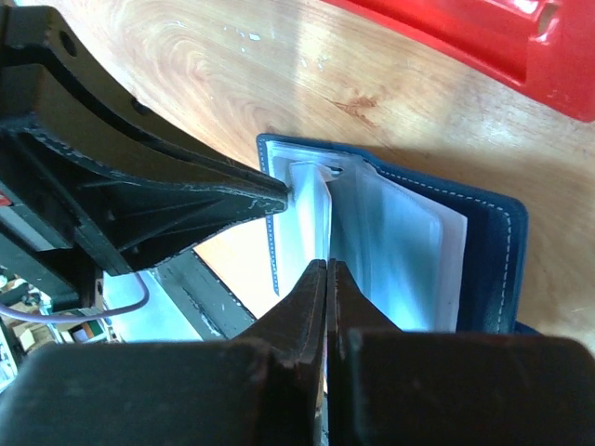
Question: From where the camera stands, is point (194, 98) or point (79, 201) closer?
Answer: point (79, 201)

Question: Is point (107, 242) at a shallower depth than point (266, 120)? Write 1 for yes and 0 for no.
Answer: 1

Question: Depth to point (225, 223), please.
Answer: 198 mm

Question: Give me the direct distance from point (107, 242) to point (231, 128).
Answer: 117 mm

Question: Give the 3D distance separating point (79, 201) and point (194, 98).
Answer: 156 mm

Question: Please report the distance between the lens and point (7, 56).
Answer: 119 mm

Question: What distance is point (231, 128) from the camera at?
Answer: 250 mm

